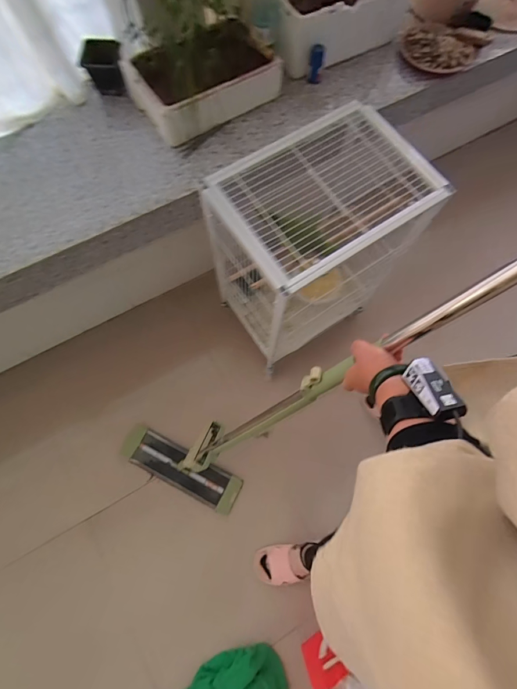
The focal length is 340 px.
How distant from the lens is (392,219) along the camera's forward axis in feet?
2.278

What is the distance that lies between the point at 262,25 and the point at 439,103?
56.4 centimetres

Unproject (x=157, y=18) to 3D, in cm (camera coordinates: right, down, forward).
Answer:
(-21.2, -68.4, 71.9)

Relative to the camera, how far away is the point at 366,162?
0.745 metres

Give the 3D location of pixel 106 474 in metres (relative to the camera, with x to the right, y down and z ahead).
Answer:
(-0.718, 0.614, 1.613)

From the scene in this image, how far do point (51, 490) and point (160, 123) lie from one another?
1.531 metres

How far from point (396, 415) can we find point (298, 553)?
2.828 feet

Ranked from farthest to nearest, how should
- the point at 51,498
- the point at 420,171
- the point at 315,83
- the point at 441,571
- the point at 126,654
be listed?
the point at 51,498 → the point at 126,654 → the point at 315,83 → the point at 420,171 → the point at 441,571

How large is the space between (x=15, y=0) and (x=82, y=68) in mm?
151

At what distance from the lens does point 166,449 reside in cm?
120.3

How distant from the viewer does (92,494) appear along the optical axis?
1569 mm

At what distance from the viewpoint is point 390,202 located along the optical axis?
71.4 cm

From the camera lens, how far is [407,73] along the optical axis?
0.940 m

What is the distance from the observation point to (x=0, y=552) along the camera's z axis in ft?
4.565

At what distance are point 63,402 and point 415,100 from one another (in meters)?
1.786

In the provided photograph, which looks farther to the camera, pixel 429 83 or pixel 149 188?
pixel 429 83

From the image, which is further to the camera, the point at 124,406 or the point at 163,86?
the point at 124,406

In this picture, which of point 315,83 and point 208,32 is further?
point 315,83

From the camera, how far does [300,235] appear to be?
688 millimetres

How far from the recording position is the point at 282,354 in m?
1.249

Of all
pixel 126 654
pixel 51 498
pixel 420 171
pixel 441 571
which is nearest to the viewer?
pixel 441 571

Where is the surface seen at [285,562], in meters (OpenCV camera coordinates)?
(0.085, 0.681, 1.072)

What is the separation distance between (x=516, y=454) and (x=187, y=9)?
91.8cm
